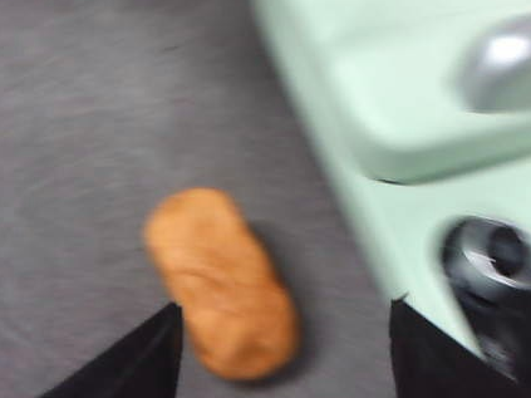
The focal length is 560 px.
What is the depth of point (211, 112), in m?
0.356
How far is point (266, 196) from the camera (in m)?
0.332
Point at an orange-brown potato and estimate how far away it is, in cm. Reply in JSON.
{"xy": [240, 315], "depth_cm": 25.7}
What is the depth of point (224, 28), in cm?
39.3
